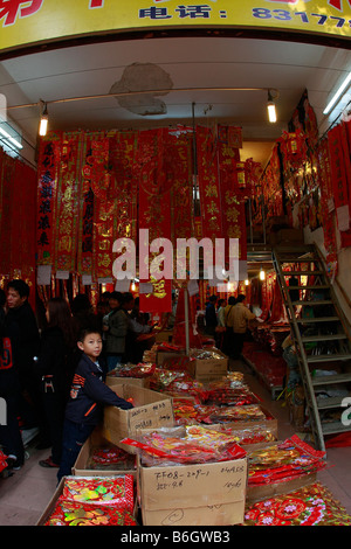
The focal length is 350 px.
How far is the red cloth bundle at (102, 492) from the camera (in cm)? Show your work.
Edges: (64, 483), (133, 493)
Real size ≈ 36.3 cm
Size in pixels = √((133 − 64)² + (493 − 483)²) = 70 px
Distance from the camera = focal length × real size / size in pixels = 350 × 36.3 / 70 = 181.5 cm
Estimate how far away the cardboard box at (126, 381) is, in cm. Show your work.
Edges: (106, 380), (146, 382)
Real size ≈ 40.3 cm
Size in pixels = √((146 − 106)² + (382 − 380)²) = 40 px
Distance from the camera = focal length × real size / size in pixels = 350 × 40.3 / 40 = 352.6 cm
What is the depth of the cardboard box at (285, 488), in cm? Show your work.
Edges: (245, 495), (315, 481)
Real size ≈ 37.0 cm
Size in pixels = √((315 − 245)² + (495 − 481)²) = 71 px
Distance from the camera = focal length × real size / size in pixels = 350 × 37.0 / 71 = 182.4 cm
